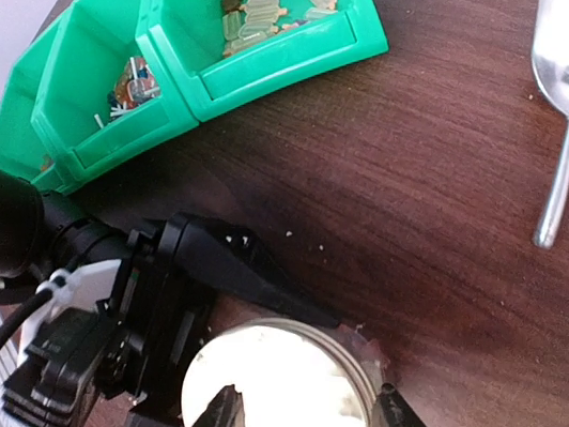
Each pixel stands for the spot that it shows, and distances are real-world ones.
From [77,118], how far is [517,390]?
0.343 meters

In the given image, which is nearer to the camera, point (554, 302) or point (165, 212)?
point (554, 302)

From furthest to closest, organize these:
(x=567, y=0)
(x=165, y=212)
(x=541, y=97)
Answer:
(x=165, y=212) → (x=541, y=97) → (x=567, y=0)

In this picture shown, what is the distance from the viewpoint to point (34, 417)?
75mm

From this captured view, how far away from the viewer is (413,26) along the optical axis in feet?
0.668

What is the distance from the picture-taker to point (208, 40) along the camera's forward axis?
9.00 inches

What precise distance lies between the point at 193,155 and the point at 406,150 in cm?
14.9

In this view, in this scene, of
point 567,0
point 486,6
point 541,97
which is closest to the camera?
point 567,0

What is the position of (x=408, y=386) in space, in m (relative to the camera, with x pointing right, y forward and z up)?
(0.062, 0.164, -0.089)

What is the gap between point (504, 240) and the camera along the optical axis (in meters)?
0.159

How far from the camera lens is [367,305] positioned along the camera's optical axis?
0.183 meters

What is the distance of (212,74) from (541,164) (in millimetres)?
189

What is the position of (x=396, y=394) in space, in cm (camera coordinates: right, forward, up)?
(2.8, 8.0, -4.5)

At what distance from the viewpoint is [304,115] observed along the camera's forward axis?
22.3cm

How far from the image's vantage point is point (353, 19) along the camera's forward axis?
169 millimetres

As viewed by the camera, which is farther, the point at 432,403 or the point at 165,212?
the point at 165,212

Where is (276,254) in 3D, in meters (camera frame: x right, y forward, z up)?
(-0.005, 0.211, -0.024)

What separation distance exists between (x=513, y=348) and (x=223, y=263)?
0.478 ft

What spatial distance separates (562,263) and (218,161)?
0.218 metres

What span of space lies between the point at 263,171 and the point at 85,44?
0.703 ft

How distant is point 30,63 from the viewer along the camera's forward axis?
0.307m

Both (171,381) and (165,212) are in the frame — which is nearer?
(171,381)

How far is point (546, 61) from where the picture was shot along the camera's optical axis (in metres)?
0.136
